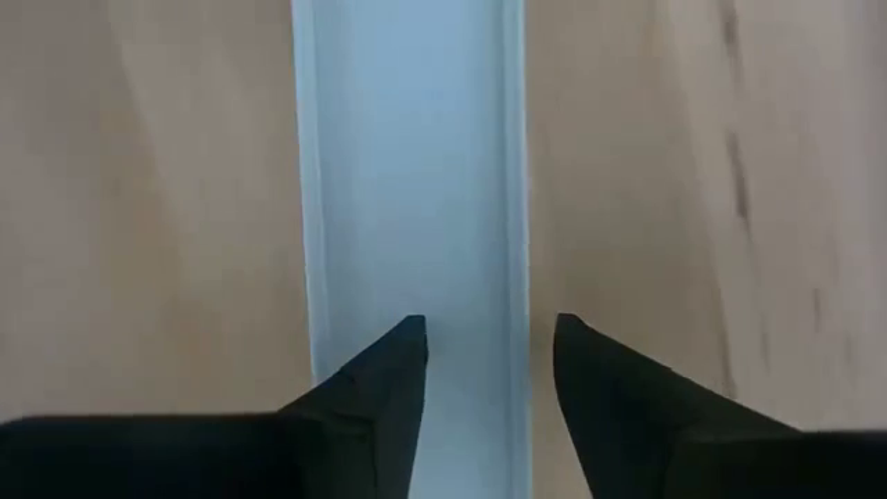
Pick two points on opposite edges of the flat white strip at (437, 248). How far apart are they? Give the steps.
Physical span ≈ 5.5 cm
Edge pixels: (305, 252), (527, 246)
Apparent span = sqrt((527 - 305)^2 + (252 - 246)^2) = 222 px
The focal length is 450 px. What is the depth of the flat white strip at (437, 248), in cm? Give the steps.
Distance = focal length * physical span / apparent span = 450 * 5.5 / 222 = 11.1 cm
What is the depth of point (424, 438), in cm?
11.6
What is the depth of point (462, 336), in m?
0.115
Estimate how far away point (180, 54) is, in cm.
10.4
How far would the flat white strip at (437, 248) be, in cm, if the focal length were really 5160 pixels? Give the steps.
Distance = focal length * physical span / apparent span = 5160 * 5.5 / 222 = 127.8 cm
